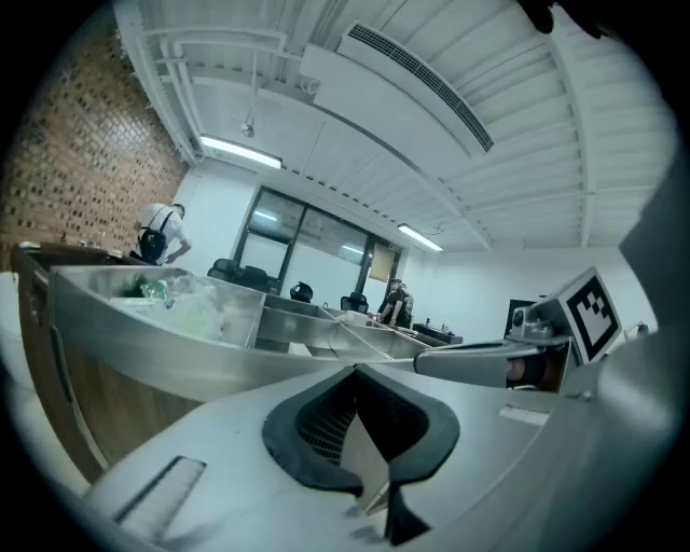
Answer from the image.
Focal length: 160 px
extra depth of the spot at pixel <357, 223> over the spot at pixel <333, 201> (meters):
0.49
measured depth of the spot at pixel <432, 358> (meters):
0.12
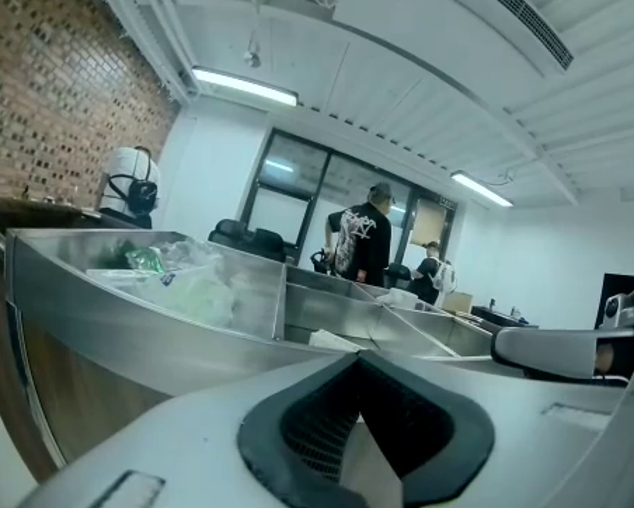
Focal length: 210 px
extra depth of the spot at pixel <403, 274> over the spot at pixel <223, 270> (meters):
1.79
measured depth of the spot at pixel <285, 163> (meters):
2.88
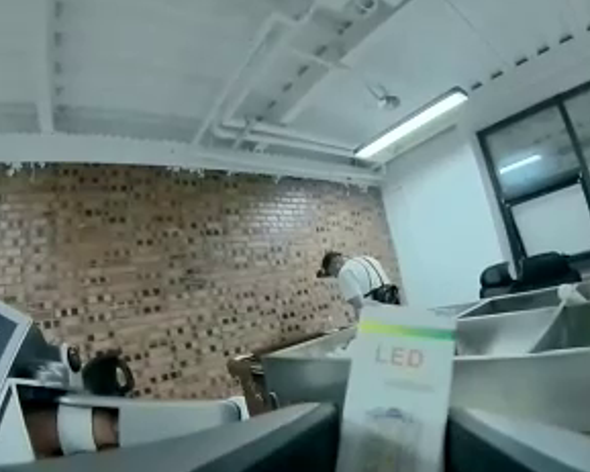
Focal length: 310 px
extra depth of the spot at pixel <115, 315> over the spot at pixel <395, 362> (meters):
1.96
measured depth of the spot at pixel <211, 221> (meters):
2.61
